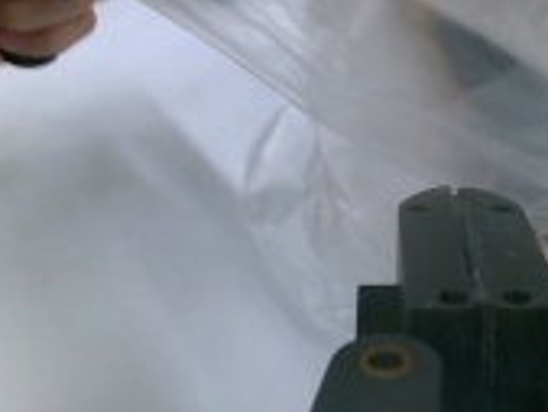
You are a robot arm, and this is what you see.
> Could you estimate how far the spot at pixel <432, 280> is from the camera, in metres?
Roughly 0.083 metres from the viewpoint.
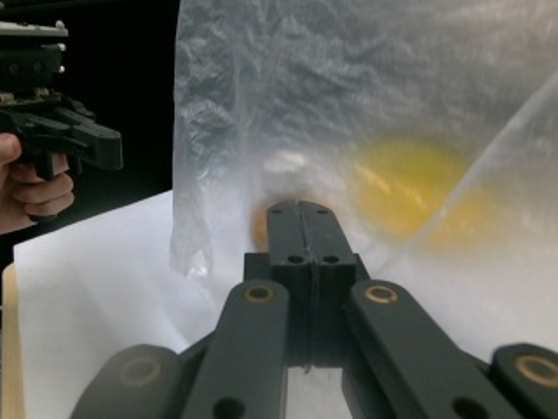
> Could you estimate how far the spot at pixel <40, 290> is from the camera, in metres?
Roughly 0.428 metres from the viewpoint.
